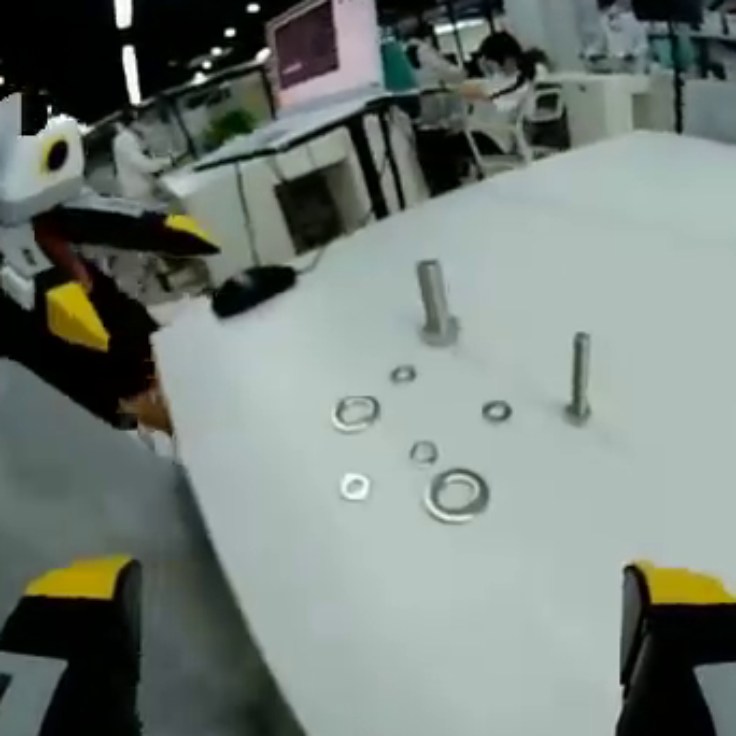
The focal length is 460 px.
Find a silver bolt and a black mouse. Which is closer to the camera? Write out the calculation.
Silver bolt: pixel (442, 328), depth ≈ 35.2 cm
Black mouse: pixel (255, 285), depth ≈ 50.1 cm
Comparison: 35.2 < 50.1
Closer to the camera: silver bolt
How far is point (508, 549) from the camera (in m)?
0.208
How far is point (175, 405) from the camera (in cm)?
37.8
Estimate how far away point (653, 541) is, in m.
0.184
